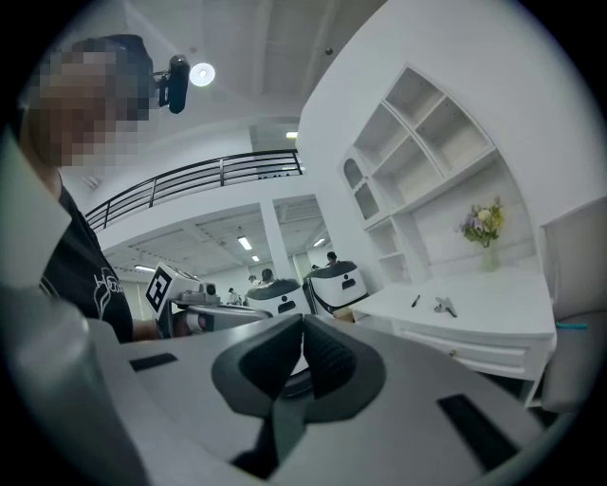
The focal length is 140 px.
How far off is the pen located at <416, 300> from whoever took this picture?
58.9 cm.
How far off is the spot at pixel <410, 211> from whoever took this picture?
89.4 cm.
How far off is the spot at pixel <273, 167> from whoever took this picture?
272.9 cm.
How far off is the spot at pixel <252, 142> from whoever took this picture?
311.6 cm.
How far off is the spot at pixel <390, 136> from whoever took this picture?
86.3 cm.
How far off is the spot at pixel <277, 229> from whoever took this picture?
216.7 cm.
